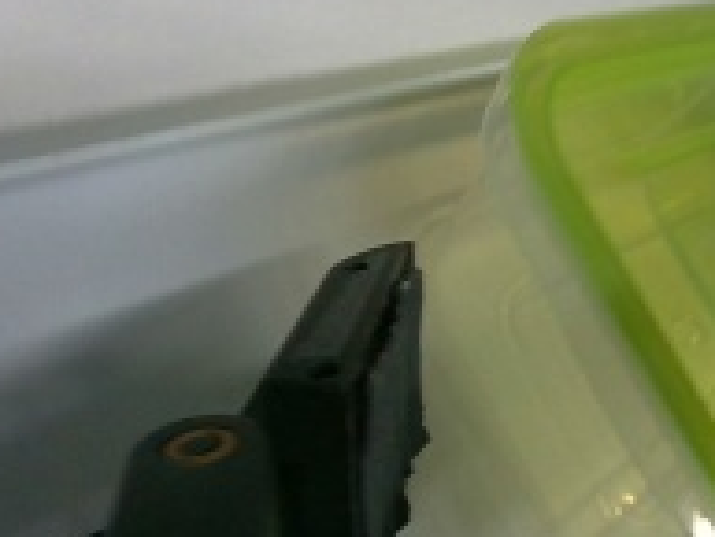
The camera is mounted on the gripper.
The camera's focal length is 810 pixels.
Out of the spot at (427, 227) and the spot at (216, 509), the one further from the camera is the spot at (427, 227).
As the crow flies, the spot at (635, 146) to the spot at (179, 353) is ten centimetres.
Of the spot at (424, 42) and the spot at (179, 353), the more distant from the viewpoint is the spot at (424, 42).
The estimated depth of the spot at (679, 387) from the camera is nine centimetres.
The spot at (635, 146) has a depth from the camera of sixteen centimetres.
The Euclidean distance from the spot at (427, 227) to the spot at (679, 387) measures seven centimetres.
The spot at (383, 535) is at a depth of eight centimetres.
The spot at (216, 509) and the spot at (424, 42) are twelve centimetres apart.
